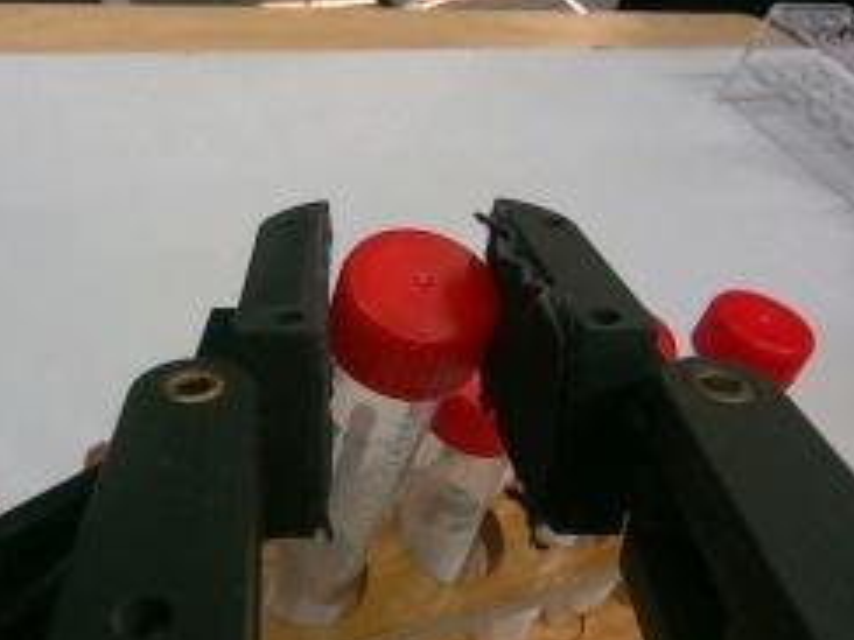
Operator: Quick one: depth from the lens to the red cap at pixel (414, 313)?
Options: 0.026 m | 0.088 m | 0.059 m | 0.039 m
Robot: 0.088 m
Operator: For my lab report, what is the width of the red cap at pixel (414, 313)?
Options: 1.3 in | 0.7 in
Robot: 0.7 in
